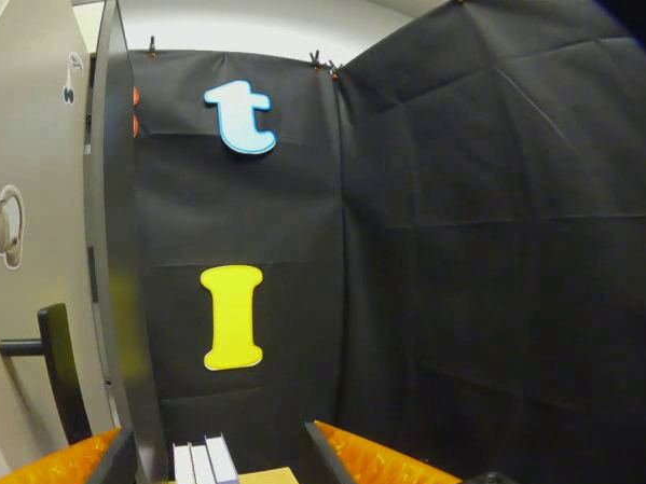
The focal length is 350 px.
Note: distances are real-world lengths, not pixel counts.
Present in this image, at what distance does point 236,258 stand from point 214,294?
12.9cm

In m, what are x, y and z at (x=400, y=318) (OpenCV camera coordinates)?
(0.213, 0.218, 0.884)

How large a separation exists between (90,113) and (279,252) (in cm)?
70.3

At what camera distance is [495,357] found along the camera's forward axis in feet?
2.104

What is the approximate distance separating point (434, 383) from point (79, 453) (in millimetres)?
830

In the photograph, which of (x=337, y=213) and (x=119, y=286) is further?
(x=337, y=213)

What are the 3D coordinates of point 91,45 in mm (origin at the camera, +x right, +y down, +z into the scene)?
(-274, -318, 320)

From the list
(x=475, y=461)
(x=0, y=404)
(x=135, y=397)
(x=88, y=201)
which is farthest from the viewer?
(x=475, y=461)

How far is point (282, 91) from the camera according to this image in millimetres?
1056

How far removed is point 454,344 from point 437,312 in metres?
0.097

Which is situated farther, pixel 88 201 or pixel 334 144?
pixel 334 144

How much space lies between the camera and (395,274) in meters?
0.913

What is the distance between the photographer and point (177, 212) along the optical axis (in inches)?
33.39

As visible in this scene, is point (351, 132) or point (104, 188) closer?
point (104, 188)

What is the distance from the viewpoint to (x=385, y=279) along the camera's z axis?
0.943 metres

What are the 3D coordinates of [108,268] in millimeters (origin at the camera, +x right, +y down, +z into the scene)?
(-224, 29, 313)

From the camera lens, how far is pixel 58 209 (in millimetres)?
222

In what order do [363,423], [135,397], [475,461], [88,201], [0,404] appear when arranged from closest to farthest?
[0,404]
[88,201]
[135,397]
[475,461]
[363,423]

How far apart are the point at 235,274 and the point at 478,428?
76.6 cm

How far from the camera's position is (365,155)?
40.43 inches

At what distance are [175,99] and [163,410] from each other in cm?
103.2

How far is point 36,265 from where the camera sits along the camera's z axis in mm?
166

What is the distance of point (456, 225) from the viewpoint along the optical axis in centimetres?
76.2
